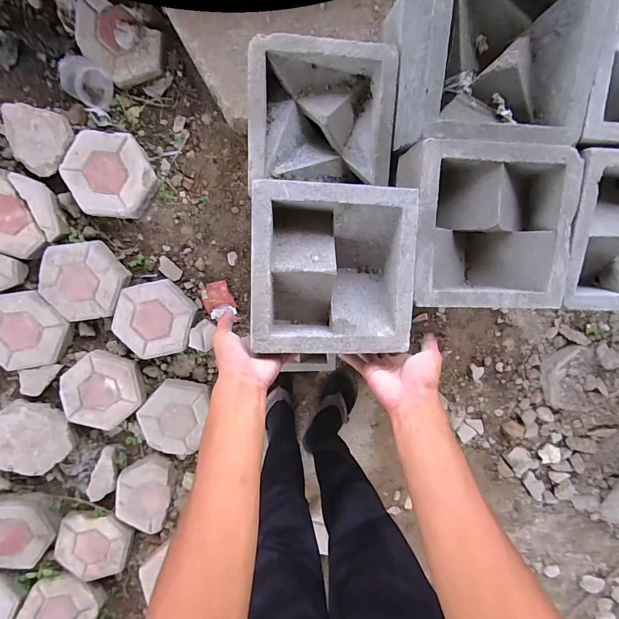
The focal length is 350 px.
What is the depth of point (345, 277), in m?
0.41
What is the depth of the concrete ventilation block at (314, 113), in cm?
49.8
